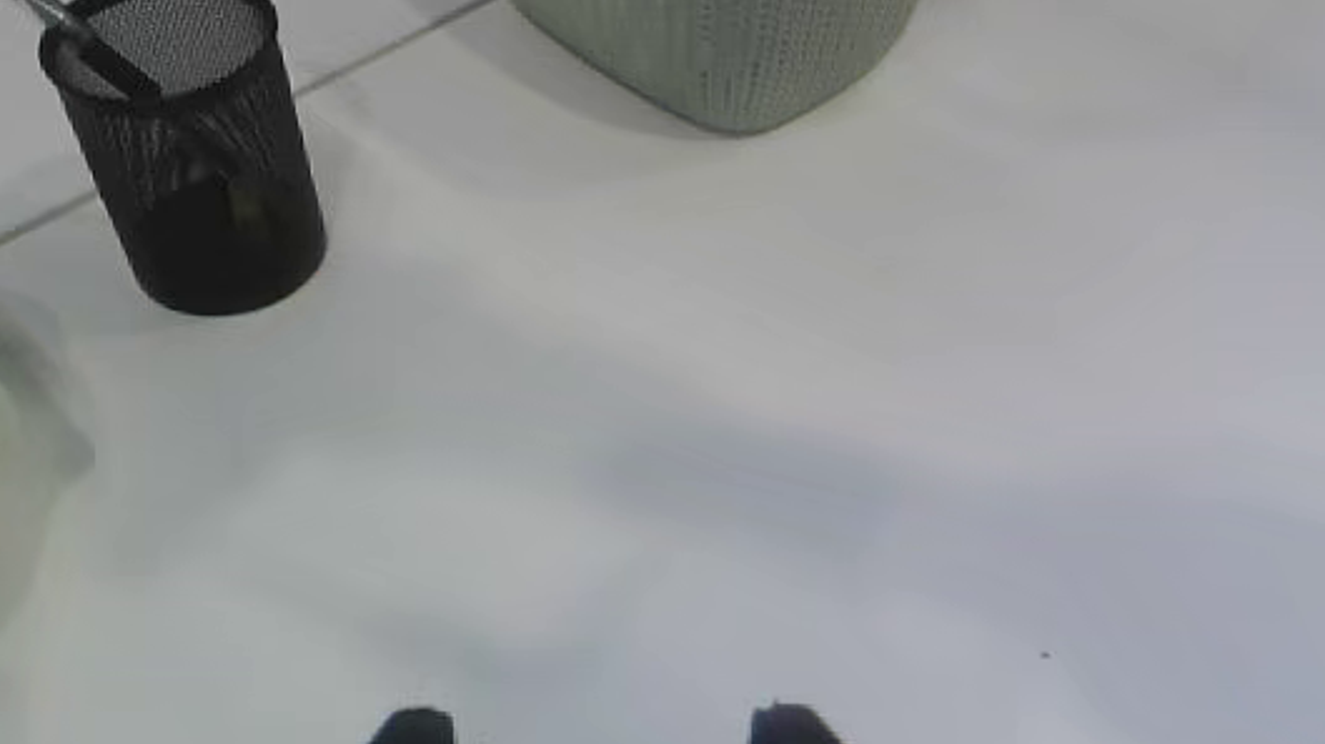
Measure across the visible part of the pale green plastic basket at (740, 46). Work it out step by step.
Physical size ≈ 17.7 cm
Opposite edges: (534, 21), (907, 21)
Size in the image = 907 − 534 = 373 px
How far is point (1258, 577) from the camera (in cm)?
41.2
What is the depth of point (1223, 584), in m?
0.410
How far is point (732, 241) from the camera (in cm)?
52.0
